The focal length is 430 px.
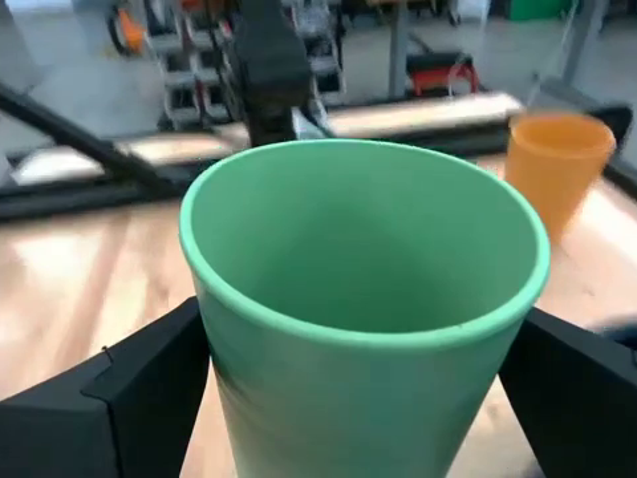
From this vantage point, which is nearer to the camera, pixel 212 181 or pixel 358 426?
pixel 358 426

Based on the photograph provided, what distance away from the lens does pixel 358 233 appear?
131 mm

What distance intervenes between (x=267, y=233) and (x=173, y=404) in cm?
5.6

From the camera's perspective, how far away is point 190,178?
494mm

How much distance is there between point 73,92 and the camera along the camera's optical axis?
315.8 cm

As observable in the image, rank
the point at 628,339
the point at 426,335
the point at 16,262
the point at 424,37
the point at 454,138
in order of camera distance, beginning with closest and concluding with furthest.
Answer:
the point at 426,335 → the point at 628,339 → the point at 16,262 → the point at 454,138 → the point at 424,37

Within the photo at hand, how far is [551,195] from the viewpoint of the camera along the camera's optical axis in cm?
36.7

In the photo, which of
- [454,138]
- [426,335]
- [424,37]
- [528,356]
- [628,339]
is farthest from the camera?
[424,37]

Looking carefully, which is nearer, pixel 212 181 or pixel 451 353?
pixel 451 353

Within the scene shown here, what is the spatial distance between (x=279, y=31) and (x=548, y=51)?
3.705 metres

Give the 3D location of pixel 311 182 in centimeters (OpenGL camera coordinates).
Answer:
(-0.2, 1.6, -12.3)

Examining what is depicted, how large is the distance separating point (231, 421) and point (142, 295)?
0.323 metres

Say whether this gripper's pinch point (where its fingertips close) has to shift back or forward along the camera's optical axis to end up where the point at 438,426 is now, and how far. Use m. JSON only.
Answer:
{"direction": "back", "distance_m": 0.032}

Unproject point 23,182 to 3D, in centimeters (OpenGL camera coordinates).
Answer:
(-36.7, 7.0, -52.0)

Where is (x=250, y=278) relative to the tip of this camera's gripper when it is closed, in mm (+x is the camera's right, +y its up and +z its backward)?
(-28, 8, -14)

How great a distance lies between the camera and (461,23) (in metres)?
4.198

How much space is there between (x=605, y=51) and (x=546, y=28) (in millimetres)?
726

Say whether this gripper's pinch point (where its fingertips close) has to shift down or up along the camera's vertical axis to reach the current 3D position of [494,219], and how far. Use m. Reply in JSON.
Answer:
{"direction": "up", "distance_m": 0.024}

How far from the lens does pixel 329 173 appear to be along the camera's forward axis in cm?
12.3

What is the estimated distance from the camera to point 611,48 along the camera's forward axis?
334.8cm

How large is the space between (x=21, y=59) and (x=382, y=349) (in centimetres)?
503.2

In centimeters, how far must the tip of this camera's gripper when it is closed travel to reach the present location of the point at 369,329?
3.8

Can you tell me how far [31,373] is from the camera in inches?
12.80

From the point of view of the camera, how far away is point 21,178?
542mm

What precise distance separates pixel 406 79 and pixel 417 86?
0.081 m

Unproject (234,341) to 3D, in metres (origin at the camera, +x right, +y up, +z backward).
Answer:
(-0.014, -0.017, -0.072)
